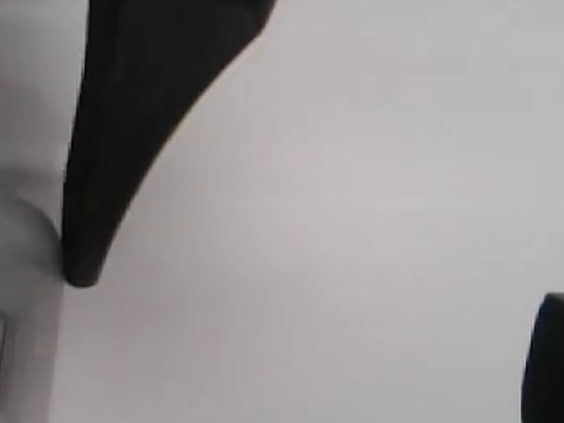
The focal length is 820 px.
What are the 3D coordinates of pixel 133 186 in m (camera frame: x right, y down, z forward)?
(-0.025, -0.004, 0.139)

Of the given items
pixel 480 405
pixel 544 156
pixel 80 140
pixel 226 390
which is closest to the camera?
pixel 80 140

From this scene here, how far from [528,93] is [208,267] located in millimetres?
113

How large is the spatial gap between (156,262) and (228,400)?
1.39 inches

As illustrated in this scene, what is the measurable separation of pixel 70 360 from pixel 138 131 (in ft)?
0.236

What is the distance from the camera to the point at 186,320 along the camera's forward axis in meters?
0.191

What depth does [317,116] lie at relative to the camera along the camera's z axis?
219 mm

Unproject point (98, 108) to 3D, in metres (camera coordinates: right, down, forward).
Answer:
(-0.029, -0.016, 0.126)

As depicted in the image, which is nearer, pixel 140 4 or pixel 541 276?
pixel 140 4

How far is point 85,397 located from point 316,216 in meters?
0.073

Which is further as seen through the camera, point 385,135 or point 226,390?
point 385,135

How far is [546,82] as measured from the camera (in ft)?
0.824

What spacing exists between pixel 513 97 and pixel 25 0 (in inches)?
5.51

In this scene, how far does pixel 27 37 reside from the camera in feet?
0.644

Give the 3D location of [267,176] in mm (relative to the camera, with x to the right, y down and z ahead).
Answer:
(-4, -9, 209)

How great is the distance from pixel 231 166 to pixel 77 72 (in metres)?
0.046

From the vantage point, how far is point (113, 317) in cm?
18.5

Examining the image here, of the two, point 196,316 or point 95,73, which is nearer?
point 95,73

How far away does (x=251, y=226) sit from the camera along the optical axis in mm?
204

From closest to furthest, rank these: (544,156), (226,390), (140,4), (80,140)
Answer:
(140,4), (80,140), (226,390), (544,156)

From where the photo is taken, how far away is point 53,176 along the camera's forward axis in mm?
189

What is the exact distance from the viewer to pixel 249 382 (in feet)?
0.633

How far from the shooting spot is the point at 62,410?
6.91 inches
